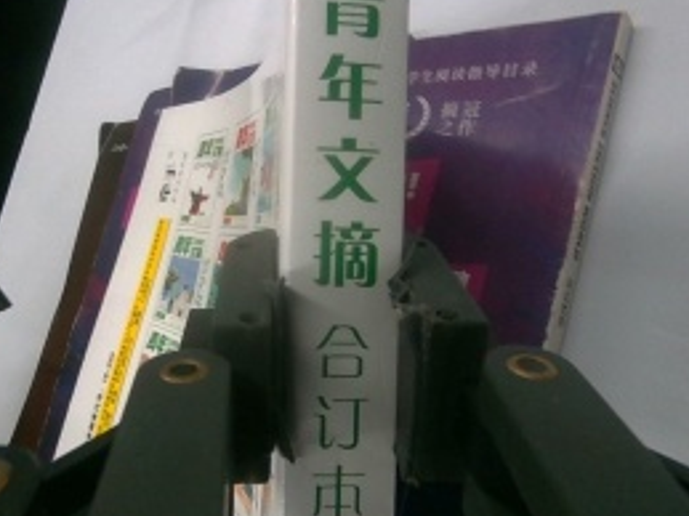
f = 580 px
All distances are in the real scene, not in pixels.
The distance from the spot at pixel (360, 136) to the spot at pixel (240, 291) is 1.2 inches.
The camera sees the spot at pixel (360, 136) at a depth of 3.6 inches.
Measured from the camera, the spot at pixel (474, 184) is 6.4 inches away.
